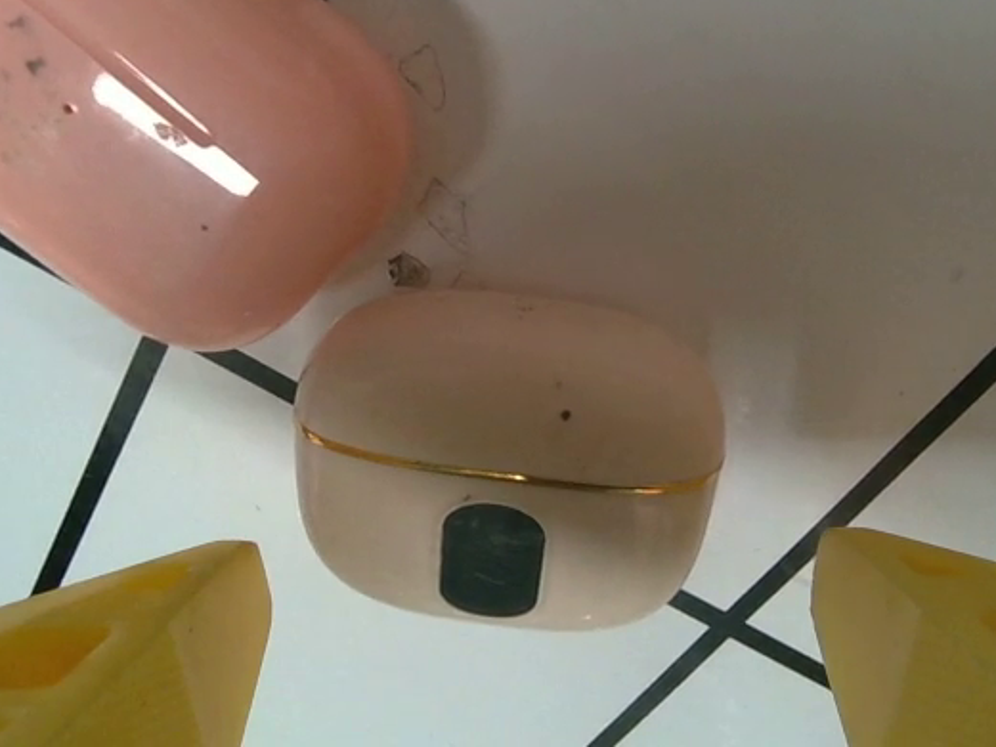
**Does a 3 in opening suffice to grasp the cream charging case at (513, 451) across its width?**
Yep.

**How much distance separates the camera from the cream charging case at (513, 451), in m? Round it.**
0.09 m.

